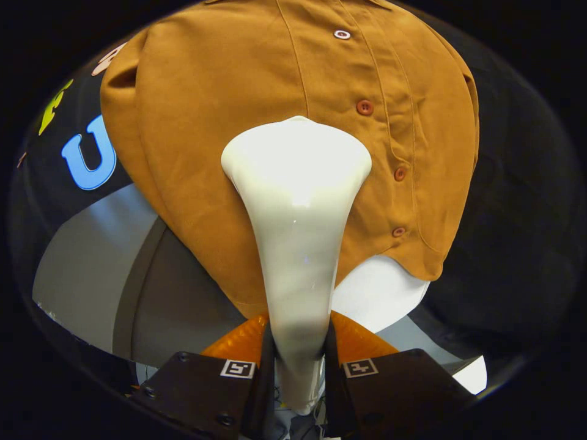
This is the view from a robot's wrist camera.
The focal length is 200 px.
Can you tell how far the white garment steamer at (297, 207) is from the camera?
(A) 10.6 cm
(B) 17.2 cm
A
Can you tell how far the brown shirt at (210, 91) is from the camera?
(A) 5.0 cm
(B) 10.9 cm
B
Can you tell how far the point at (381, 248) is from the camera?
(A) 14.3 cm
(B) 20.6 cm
B
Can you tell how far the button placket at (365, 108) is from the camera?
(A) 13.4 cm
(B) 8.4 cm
A
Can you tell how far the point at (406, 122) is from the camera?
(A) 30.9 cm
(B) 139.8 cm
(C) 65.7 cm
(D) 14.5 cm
D
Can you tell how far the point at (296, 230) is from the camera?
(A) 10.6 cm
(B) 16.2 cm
A
